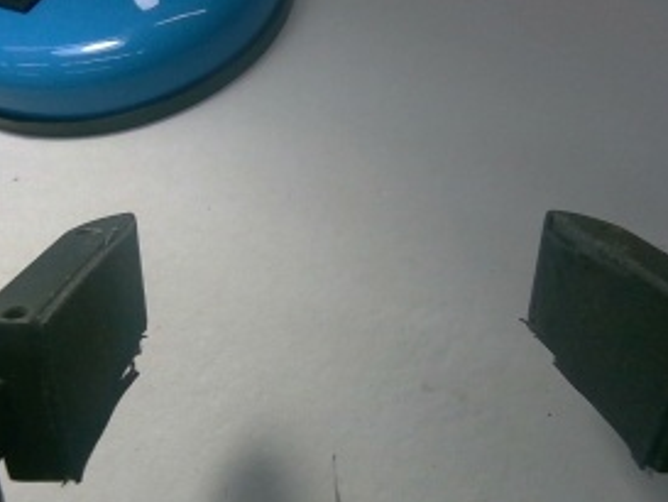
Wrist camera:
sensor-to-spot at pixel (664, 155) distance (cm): 16
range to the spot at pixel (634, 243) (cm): 9
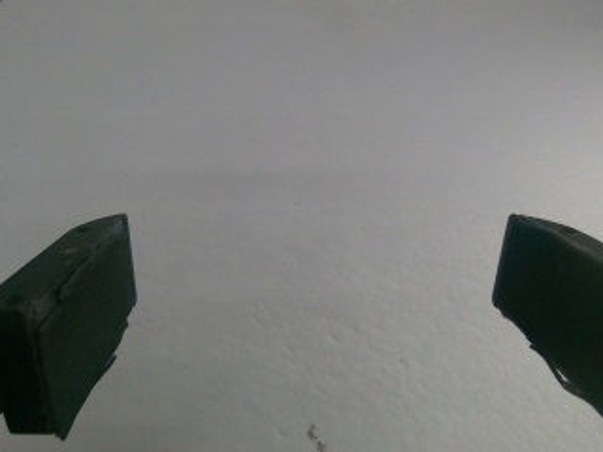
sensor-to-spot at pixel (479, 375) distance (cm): 14
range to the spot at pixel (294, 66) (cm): 22
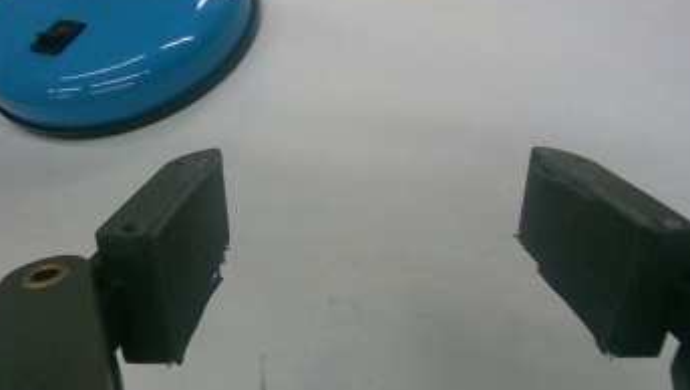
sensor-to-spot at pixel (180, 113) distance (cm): 19
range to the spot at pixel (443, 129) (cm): 17
